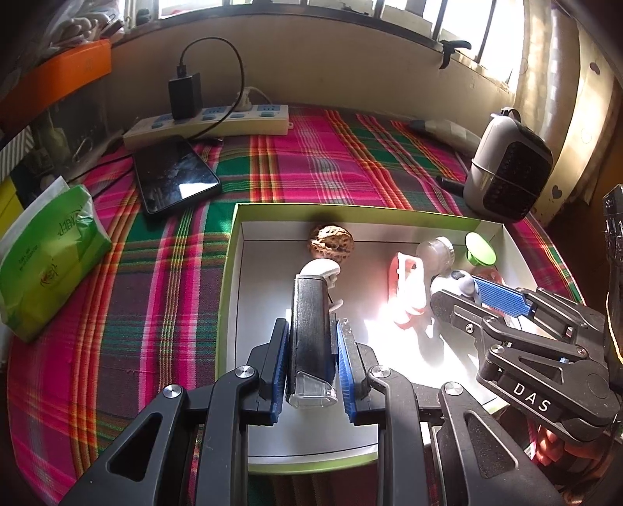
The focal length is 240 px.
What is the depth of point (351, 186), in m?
0.234
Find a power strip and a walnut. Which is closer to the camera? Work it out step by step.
Power strip: pixel (264, 120), depth ≈ 27.1 cm
Walnut: pixel (329, 241), depth ≈ 14.7 cm
Comparison: 14.7 < 27.1
Answer: walnut
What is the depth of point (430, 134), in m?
0.375
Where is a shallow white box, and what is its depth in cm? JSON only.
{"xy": [267, 252], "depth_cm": 16.7}
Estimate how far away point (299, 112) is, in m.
0.365
